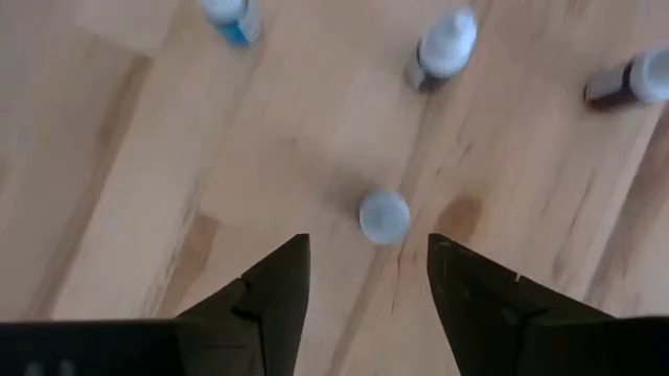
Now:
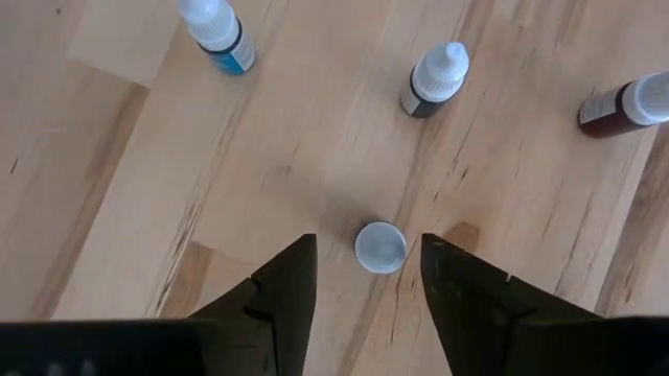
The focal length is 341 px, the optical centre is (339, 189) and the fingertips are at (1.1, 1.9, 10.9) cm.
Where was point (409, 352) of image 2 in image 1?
[409, 322]
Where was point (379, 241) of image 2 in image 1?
[383, 214]
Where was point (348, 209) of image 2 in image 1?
[352, 183]
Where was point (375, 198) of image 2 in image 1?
[379, 172]
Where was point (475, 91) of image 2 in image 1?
[481, 64]
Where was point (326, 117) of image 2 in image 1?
[331, 91]
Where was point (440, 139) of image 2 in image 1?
[445, 114]
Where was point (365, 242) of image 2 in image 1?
[369, 214]
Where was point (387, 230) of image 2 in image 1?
[391, 203]
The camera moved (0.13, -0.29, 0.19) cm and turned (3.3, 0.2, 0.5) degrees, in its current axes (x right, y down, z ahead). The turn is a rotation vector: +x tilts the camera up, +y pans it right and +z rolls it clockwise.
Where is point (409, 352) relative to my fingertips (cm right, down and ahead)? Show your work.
Same point in image 1: (409, 322)
Lens distortion: small
Without the rotation = (409, 322) rotated by (-3.3, -0.2, -0.5) degrees = (411, 344)
Shift in y = 344 - 352 = -8 px, too small to triangulate
Depth ≈ 14.6 cm
Right of the camera = (x - centre x) * depth / focal length = (409 - 339) * 14.6 / 341 = 3.0 cm
Down from the camera = (y - centre y) * depth / focal length = (352 - 189) * 14.6 / 341 = 7.0 cm
Offset = (right, down, depth) - fingertips = (3.0, 7.0, 14.6) - (1.1, 1.9, 10.9) = (1.9, 5.1, 3.7) cm
If I closed now, would that point be between the fingertips? no
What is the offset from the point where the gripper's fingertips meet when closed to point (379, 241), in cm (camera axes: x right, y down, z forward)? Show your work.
Same point in image 1: (383, 214)
Lens distortion: small
Without the rotation = (383, 214) rotated by (-3.3, -0.2, -0.5) degrees = (382, 233)
Shift in y = 233 - 241 = -8 px, too small to triangulate
Depth ≈ 11.1 cm
Right of the camera = (x - centre x) * depth / focal length = (379 - 339) * 11.1 / 341 = 1.3 cm
Down from the camera = (y - centre y) * depth / focal length = (241 - 189) * 11.1 / 341 = 1.7 cm
Offset = (right, down, depth) - fingertips = (1.3, 1.7, 11.1) - (1.1, 1.9, 10.9) = (0.2, -0.2, 0.2) cm
If I closed now, would that point be between the fingertips? yes
